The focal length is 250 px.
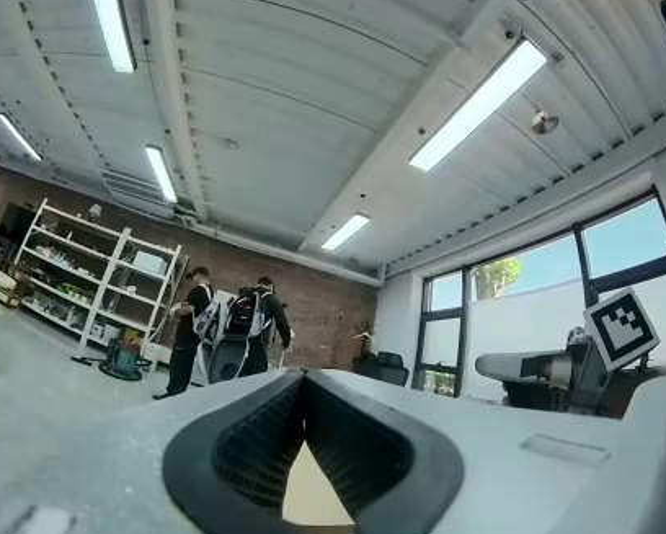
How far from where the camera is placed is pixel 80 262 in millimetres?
2896

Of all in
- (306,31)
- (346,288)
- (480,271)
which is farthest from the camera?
(346,288)

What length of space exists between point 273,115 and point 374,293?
387.1 cm

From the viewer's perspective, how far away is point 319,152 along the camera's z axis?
91.45 inches

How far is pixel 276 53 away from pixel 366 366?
3235 millimetres

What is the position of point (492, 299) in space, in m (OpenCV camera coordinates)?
(2.043, 0.434, 2.954)

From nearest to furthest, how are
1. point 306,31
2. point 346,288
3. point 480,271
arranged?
point 306,31
point 480,271
point 346,288

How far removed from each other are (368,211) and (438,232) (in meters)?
1.076

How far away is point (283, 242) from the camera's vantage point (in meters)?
4.444

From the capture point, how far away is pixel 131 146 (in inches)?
92.71

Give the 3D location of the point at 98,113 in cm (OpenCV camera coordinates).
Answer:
(-271.0, -180.3, 179.1)

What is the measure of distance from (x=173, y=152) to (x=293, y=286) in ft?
9.538

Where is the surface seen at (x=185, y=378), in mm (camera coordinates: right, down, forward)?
(-1475, 1175, 2147)

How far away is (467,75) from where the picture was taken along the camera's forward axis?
134.0 cm

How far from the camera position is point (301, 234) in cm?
407.1

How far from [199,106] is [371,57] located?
1.614 meters

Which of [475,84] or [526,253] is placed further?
[526,253]

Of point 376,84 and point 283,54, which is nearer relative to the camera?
point 283,54

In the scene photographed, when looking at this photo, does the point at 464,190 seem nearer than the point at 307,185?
Yes

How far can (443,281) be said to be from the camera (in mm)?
3902

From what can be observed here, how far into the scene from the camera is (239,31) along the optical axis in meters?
1.195

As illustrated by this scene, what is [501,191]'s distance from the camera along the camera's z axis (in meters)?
2.365

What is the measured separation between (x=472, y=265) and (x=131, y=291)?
506.9 cm
